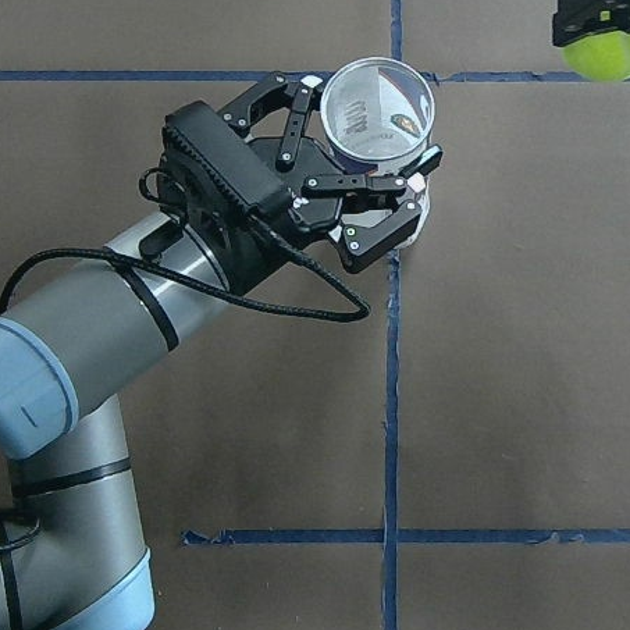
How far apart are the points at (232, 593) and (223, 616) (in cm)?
1.8
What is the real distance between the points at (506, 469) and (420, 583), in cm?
10.9
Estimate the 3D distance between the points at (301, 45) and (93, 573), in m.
0.489
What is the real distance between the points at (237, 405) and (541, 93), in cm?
38.4
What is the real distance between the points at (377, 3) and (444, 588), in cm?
52.0
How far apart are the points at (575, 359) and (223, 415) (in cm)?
29.2
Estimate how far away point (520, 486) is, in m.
0.767
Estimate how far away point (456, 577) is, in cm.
74.0
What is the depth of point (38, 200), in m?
0.854
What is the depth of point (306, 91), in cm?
66.4
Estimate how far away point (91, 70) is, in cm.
89.8
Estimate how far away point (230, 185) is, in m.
0.527
